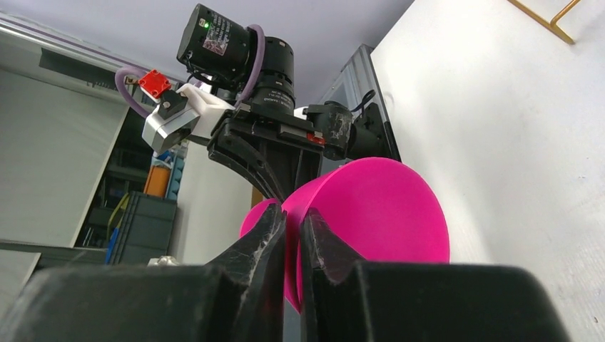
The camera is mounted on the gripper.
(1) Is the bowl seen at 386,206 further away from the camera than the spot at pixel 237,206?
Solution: no
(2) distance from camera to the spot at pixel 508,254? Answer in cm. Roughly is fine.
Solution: It's 33 centimeters away.
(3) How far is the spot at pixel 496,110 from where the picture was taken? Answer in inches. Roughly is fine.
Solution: Depth: 15 inches.
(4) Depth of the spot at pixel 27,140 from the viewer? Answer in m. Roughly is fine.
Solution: Estimated at 2.48 meters.
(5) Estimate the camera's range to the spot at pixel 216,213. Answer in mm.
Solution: Somewhere near 2551 millimeters.
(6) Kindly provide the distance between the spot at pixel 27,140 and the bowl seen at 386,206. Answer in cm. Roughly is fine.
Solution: Around 326 centimeters.
